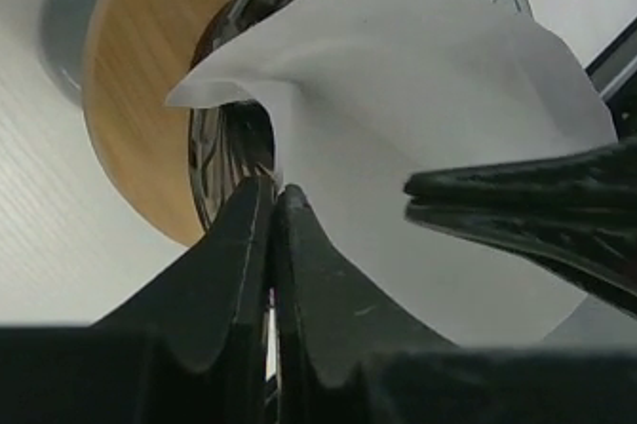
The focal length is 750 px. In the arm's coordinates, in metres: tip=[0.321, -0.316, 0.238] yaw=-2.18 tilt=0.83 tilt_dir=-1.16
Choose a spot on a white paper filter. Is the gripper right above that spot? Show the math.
White paper filter: pixel (388, 78)
Going straight down, the gripper lands at: (140, 130)
Offset right in the image ≈ 0.035 m
Offset up in the image ≈ 0.022 m
Image right, in the arm's axes = (cos(yaw), sin(yaw)) = (cos(-2.18), sin(-2.18)) = (-0.572, -0.820)
Image up, in the arm's axes = (-sin(yaw), cos(yaw)) = (0.820, -0.572)
Move = offset right * image right + offset up * image up = 0.035 * (-0.572, -0.820) + 0.022 * (0.820, -0.572) = (-0.002, -0.041) m
New position = tip + move = (0.321, -0.316) + (-0.002, -0.041) = (0.319, -0.357) m
Distance to move = sqrt((-0.002)^2 + (-0.041)^2) = 0.041 m
Lined up (within 0.02 m)? 0.041 >= 0.02, so no
